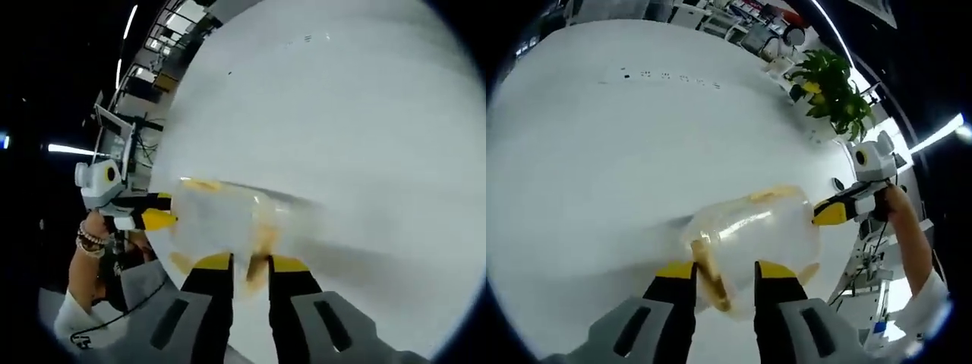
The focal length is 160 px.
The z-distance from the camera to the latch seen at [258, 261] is 11.5 centimeters.
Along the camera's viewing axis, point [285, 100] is 20.9 centimeters out.
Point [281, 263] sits 9.4 centimeters from the camera.
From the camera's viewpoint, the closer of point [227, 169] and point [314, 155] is point [314, 155].
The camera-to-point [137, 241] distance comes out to 84.7 centimeters.
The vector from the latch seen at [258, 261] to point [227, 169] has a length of 18.1 centimeters.
